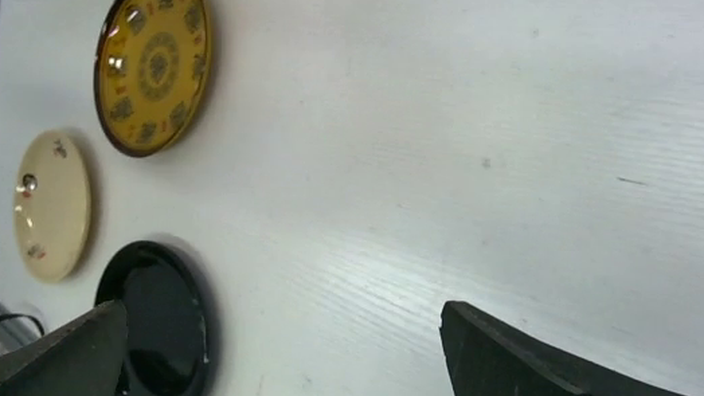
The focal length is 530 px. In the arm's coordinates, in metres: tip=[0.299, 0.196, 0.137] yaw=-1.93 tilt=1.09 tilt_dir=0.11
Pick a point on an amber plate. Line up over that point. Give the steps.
Amber plate: at (153, 51)
Spot straight below the gripper: (476, 294)
Error right in the picture ≈ -0.253 m
Error up in the picture ≈ 0.189 m
Picture right, in the arm's axes = (cos(yaw), sin(yaw)) = (cos(-1.93), sin(-1.93)) = (-0.352, -0.936)
Picture up, in the arm's axes = (-sin(yaw), cos(yaw)) = (0.936, -0.352)
Move = error right × picture right + error up × picture up = -0.253 × (-0.352, -0.936) + 0.189 × (0.936, -0.352) = (0.266, 0.170) m
Target = tip + move = (0.299, 0.196) + (0.266, 0.170) = (0.565, 0.366) m
Distance to move = √(0.266² + 0.170²) = 0.316 m
Lined up before the move (within 0.02 m)? 0.316 ≥ 0.02, so no
